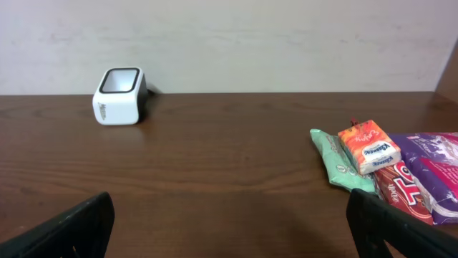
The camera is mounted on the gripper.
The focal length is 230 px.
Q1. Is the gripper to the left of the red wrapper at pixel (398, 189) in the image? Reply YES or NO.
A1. YES.

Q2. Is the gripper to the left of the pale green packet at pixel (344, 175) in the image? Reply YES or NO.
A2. YES.

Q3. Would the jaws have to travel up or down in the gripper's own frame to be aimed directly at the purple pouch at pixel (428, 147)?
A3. down

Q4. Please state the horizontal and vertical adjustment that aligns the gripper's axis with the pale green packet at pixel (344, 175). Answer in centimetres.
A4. right 15.7 / down 11.7

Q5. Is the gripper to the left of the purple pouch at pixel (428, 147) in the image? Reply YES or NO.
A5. YES.

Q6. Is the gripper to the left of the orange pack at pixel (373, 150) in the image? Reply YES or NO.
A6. YES.

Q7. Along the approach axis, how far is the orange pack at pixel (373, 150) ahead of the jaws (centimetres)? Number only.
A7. 19.6

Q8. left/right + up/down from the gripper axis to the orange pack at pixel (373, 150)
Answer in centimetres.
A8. right 19.3 / down 8.4

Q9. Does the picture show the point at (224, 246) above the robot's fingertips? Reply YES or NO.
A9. NO.

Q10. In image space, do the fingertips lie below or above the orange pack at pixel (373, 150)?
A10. Below.

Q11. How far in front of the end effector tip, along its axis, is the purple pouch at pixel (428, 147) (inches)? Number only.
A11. 8.1

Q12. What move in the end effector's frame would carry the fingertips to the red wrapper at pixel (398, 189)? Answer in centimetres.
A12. right 20.8 / down 11.4 / forward 15.4

